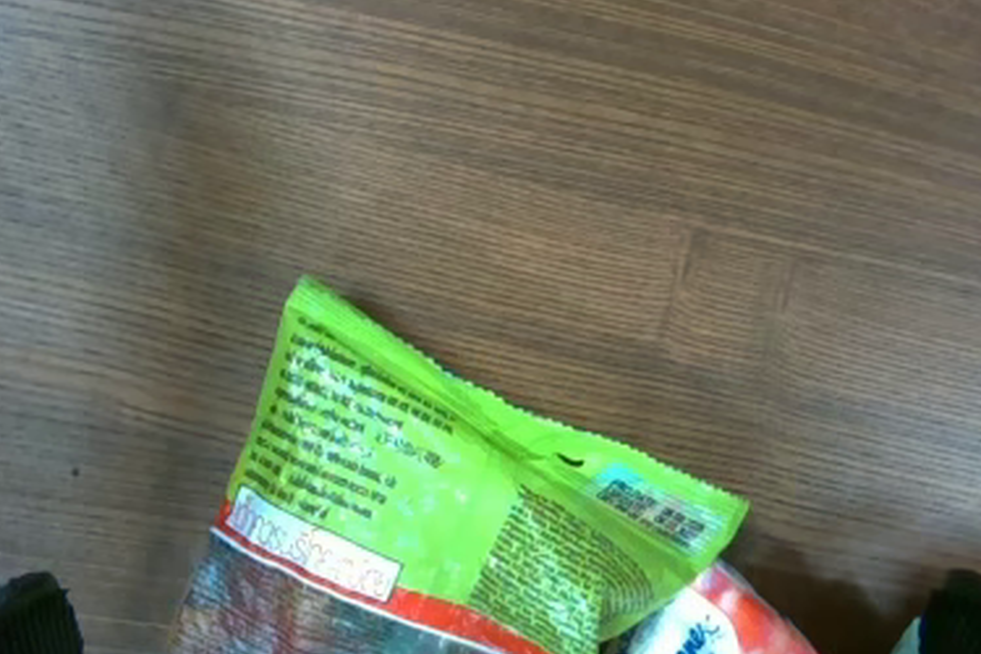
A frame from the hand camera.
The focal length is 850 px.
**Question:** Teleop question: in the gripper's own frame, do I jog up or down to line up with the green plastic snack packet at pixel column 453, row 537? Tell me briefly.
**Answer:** Go down.

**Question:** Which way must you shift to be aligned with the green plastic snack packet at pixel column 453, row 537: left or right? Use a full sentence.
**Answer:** Aligning the TCP with the green plastic snack packet at pixel column 453, row 537 requires a shift to the left.

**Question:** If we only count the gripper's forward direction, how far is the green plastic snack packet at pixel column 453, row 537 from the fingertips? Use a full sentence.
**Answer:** Along where the gripper points, the separation between its tips and the green plastic snack packet at pixel column 453, row 537 is 10.4 centimeters.

